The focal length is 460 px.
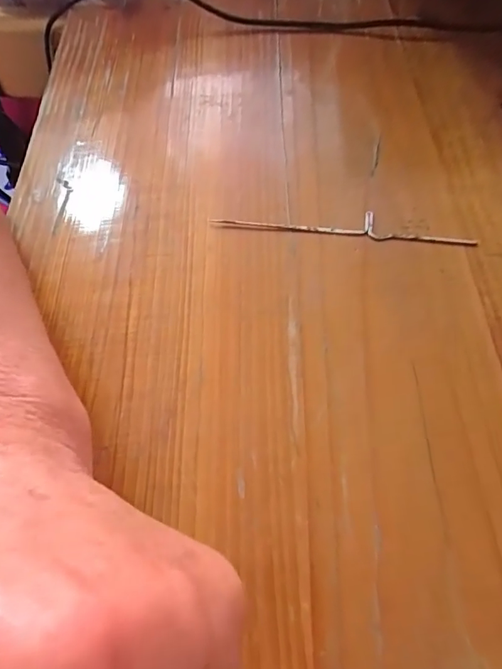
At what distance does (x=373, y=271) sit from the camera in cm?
20.7

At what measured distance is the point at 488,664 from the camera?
0.456 ft

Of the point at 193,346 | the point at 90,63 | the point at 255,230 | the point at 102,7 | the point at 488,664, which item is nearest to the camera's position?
the point at 488,664

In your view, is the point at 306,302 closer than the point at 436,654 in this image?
No

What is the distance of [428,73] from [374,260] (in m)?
0.164

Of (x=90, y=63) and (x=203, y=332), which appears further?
(x=90, y=63)

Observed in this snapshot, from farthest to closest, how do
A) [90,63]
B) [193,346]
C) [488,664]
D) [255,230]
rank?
[90,63] > [255,230] > [193,346] > [488,664]

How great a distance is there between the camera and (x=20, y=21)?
36.6 centimetres

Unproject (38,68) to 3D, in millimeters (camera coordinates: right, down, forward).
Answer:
(-178, -223, 390)

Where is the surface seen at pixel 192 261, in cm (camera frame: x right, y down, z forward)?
(-2.7, -3.4, 21.5)

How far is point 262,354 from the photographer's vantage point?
0.627ft

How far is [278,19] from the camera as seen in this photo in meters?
0.310

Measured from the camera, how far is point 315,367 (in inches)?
7.33

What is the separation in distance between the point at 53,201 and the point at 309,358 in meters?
0.155

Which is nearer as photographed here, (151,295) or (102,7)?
(151,295)

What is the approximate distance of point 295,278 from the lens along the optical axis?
0.208 metres

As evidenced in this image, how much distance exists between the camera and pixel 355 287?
0.660ft

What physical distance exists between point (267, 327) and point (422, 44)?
24.1 centimetres

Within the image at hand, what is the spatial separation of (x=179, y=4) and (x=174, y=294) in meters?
0.224

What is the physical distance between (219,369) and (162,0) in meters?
0.270

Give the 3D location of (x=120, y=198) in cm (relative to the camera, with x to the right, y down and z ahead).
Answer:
(-6.6, -7.0, 23.7)

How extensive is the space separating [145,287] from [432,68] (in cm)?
23.5

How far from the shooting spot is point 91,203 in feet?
0.777
